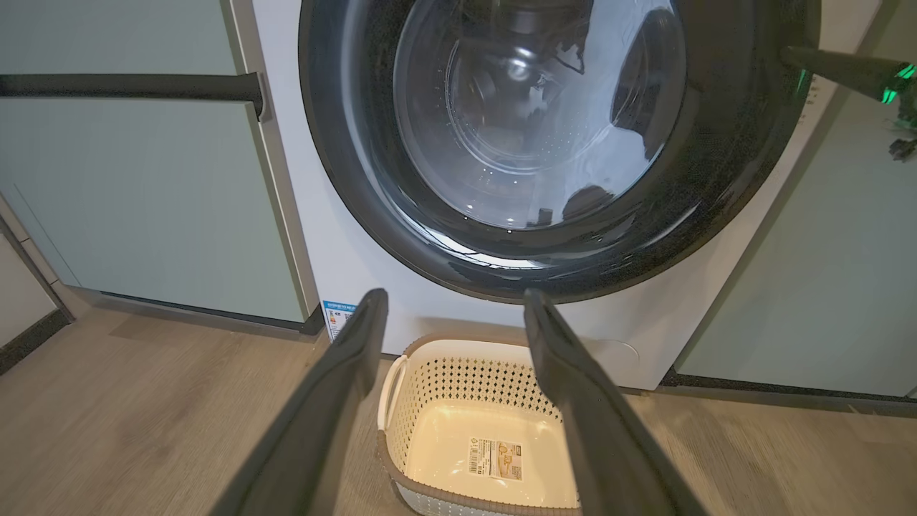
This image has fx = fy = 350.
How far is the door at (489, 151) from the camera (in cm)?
34.4
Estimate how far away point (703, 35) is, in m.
0.285
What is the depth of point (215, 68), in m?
0.386
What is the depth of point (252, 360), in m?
0.676
